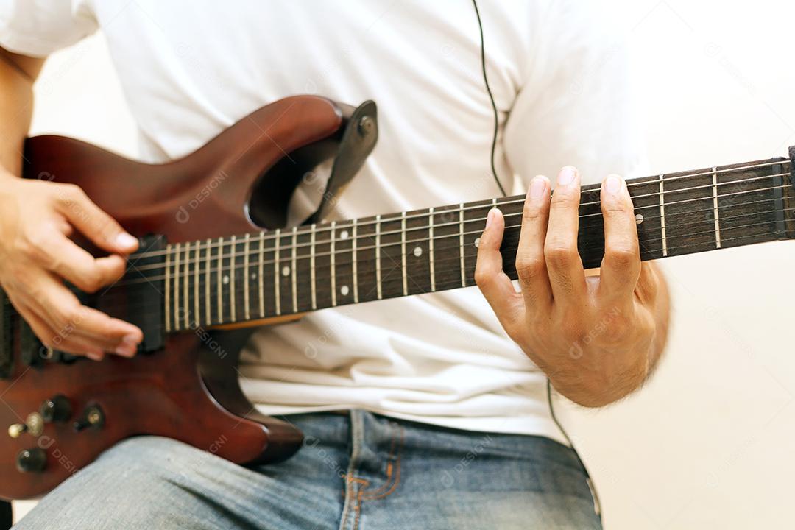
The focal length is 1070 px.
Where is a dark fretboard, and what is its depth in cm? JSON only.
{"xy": [451, 245], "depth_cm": 80.1}
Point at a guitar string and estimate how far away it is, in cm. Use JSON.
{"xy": [440, 286], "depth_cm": 80.5}
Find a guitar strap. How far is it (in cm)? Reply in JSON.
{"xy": [349, 152], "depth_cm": 90.8}
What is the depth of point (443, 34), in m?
0.942
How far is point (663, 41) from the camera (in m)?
1.128
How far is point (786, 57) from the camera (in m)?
1.048
